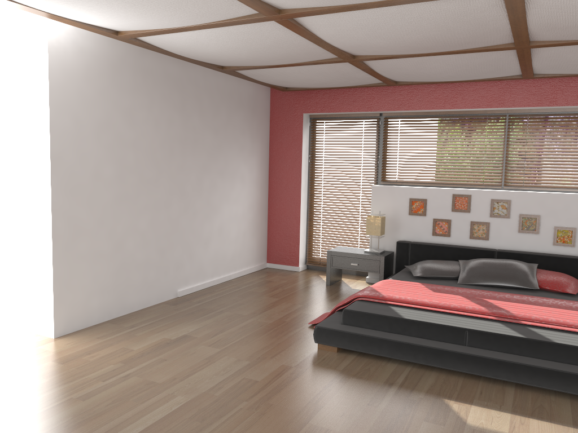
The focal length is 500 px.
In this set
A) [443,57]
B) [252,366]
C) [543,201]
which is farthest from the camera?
[543,201]

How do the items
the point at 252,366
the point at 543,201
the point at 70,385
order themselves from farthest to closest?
the point at 543,201 > the point at 252,366 > the point at 70,385

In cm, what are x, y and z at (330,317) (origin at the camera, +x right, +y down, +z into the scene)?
(34, 82, 407)

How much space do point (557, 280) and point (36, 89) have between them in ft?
15.6

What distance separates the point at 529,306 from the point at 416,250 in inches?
74.4

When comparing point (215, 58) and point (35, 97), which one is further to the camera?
point (215, 58)

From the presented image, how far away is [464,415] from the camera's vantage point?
2.88 m

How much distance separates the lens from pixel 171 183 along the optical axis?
5086mm

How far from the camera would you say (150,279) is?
4900mm

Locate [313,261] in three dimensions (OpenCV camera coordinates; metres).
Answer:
(0.34, 0.62, 6.85)

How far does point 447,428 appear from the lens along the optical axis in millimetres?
2729

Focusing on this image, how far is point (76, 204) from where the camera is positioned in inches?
160

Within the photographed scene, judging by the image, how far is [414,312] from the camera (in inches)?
152

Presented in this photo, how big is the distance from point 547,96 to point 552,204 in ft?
3.74

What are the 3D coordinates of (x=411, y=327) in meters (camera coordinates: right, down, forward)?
(0.89, 0.81, 3.66)

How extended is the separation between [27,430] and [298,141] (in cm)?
476

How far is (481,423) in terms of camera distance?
280 centimetres

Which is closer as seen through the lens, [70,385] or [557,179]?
[70,385]

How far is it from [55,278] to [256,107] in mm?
3451

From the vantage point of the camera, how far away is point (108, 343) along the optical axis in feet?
12.7

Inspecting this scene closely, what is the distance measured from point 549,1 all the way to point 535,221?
3009mm

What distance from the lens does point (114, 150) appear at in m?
4.38

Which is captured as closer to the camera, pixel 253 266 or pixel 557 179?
pixel 557 179
